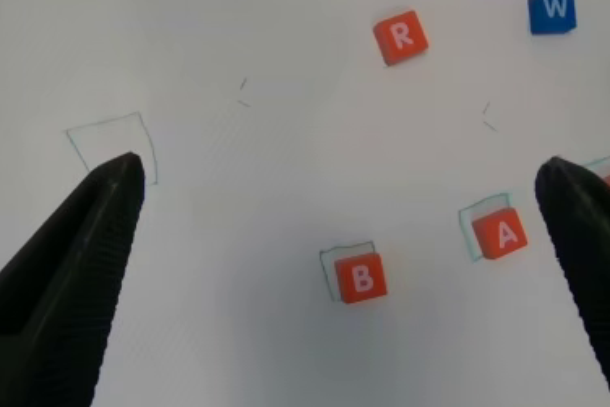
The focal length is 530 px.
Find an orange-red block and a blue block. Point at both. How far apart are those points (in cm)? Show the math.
Orange-red block: at (497, 227), depth ~ 38.2 cm
Blue block: at (552, 4), depth ~ 39.5 cm
Difference across the image ~ 17.5 cm
Depth difference = 39.5 - 38.2 = 1.3 cm
Distance = sqrt(difference across the image**2 + depth difference**2) = sqrt(17.5**2 + 1.3**2) = 17.5 cm
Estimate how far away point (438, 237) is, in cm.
38.6
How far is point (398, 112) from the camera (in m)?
0.386
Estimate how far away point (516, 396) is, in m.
0.389
